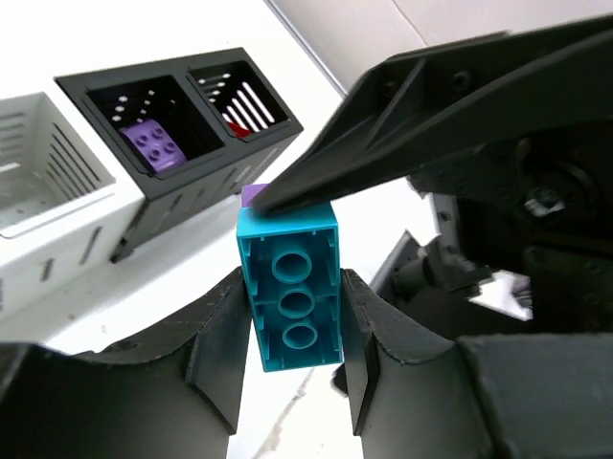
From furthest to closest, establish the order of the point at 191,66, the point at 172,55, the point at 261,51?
the point at 261,51 > the point at 172,55 > the point at 191,66

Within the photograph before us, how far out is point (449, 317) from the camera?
17.7cm

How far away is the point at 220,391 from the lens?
0.314 ft

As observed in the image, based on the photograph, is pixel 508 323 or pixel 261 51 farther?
pixel 261 51

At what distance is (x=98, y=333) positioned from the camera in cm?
31.8

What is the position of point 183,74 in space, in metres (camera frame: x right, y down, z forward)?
(-0.107, -0.137, 0.318)

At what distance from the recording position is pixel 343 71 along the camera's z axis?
760mm

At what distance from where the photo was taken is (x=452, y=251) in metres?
0.188

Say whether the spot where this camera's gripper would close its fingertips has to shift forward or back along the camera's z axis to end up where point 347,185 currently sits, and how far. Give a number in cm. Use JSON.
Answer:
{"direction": "back", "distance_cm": 3.5}

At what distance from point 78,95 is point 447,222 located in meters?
0.253

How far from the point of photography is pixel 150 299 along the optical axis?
35.5 cm

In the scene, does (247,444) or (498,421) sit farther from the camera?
(247,444)

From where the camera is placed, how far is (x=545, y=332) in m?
0.158

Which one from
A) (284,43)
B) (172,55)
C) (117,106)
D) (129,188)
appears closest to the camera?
(129,188)

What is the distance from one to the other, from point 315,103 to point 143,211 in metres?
0.448

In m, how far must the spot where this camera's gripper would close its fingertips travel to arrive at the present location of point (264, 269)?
0.020

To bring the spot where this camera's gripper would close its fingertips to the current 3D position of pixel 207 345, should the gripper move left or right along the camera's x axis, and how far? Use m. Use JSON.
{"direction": "left", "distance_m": 0.017}

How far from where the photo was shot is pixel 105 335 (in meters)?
0.321

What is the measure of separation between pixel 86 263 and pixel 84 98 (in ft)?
0.427

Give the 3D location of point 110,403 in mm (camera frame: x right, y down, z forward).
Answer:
(-27, 23, 50)

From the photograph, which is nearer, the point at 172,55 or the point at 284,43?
the point at 172,55

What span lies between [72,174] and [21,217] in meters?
0.064

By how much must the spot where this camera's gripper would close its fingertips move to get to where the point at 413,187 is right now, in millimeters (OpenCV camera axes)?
(55, -38, 27)

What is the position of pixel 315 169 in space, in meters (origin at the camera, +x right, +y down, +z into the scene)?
(0.002, -0.021, 0.123)

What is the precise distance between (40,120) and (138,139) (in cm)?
7.1

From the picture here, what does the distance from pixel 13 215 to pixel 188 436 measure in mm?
311

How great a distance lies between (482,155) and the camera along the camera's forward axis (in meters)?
0.142
